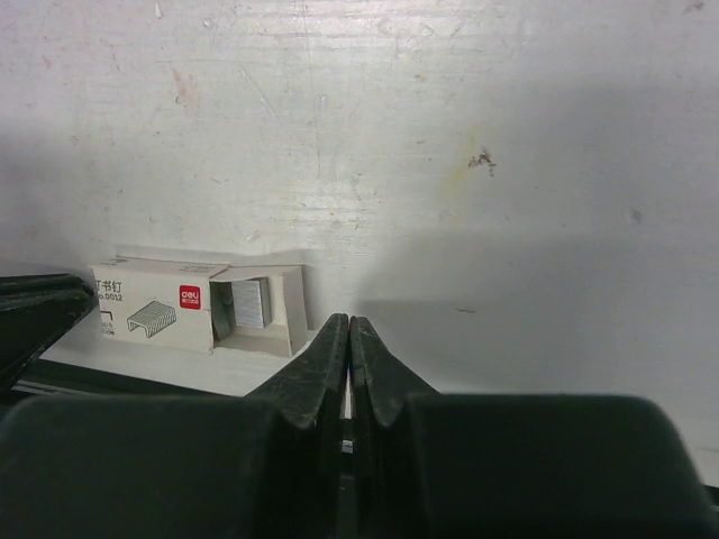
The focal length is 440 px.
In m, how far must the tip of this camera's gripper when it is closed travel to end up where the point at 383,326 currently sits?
0.017

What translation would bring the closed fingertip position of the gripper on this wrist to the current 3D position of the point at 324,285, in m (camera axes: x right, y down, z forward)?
(-0.009, -0.012, 0.011)

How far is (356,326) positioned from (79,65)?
5.24 inches

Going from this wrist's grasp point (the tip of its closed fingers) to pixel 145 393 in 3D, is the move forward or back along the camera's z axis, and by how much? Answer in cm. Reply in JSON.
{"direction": "forward", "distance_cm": 5.8}

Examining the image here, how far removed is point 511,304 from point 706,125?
0.071 meters

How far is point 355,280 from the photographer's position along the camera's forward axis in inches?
6.15

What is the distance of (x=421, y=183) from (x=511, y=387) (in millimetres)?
79

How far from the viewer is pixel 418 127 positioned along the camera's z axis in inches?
5.21

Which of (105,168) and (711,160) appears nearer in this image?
(711,160)

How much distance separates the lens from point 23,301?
0.536 feet

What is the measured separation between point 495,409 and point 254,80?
0.134 metres

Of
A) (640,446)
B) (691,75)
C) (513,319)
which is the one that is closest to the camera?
(640,446)

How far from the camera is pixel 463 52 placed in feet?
0.400

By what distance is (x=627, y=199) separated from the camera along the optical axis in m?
0.125

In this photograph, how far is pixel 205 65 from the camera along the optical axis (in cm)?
14.2

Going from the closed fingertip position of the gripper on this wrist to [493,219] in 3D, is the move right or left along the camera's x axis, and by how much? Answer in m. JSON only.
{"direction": "right", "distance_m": 0.045}

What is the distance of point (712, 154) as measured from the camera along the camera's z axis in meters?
0.116

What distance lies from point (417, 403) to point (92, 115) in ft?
0.569

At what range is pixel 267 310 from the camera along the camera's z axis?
165mm

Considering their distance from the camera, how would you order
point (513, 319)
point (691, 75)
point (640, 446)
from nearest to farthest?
point (640, 446)
point (691, 75)
point (513, 319)

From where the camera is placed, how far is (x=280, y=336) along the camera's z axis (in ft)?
0.547

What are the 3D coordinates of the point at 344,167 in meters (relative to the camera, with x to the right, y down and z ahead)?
(-0.004, -0.032, 0.142)

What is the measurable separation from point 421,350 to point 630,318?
68mm

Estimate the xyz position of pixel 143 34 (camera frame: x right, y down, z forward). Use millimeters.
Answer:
(-70, -76, 143)

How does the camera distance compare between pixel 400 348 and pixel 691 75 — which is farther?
pixel 400 348

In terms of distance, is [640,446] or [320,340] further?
[320,340]

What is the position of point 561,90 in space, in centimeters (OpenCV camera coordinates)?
(5.5, -4.8, 11.9)
